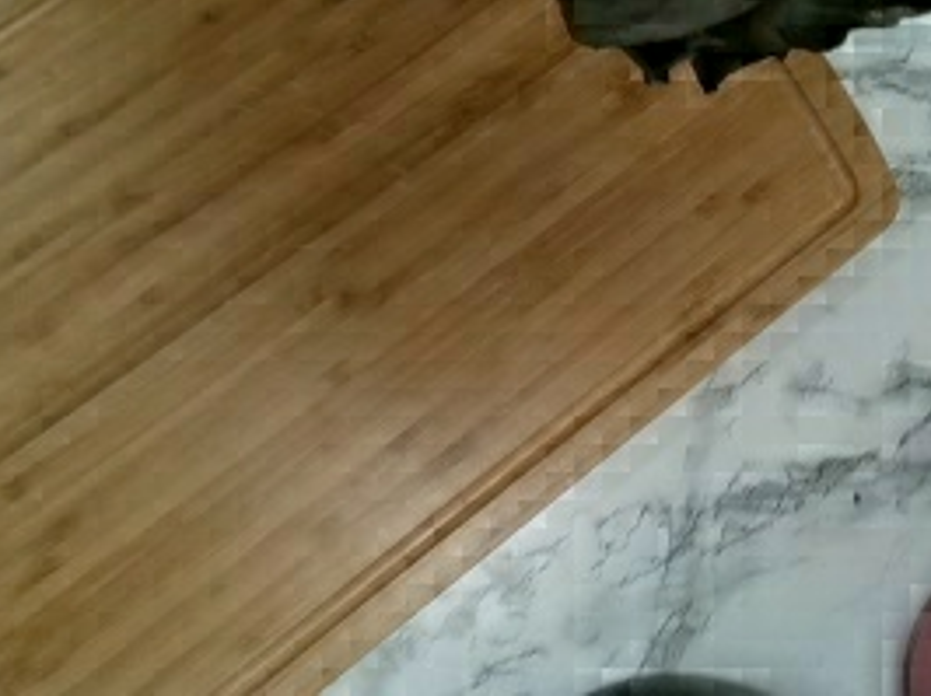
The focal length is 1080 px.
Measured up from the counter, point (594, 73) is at 1.7 centimeters.
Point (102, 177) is 1.6 centimeters above the counter.
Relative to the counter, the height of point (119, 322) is 1.5 centimeters.
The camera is 42.5 centimeters above the counter.
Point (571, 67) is 1.7 centimeters above the counter.
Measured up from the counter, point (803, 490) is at 0.0 centimeters.
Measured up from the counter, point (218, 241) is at 1.6 centimeters.
